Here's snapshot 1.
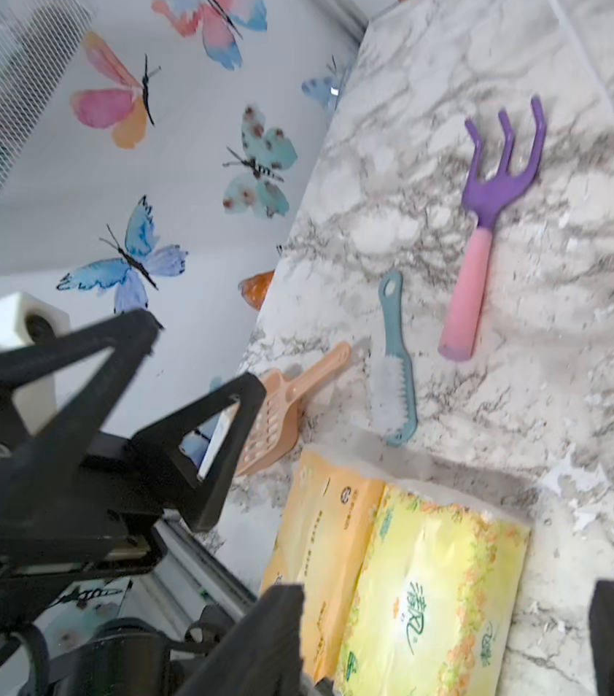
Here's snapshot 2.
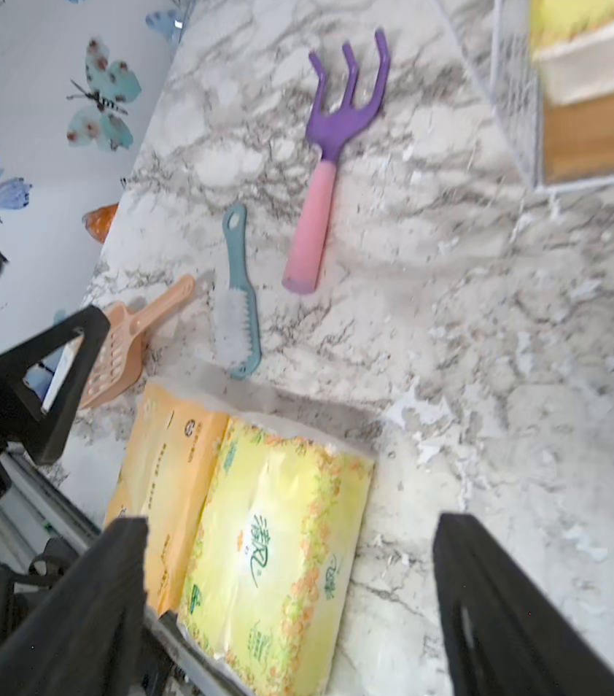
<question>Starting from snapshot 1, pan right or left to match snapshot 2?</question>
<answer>Right</answer>
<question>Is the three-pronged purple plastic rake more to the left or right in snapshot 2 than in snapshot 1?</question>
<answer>Left</answer>
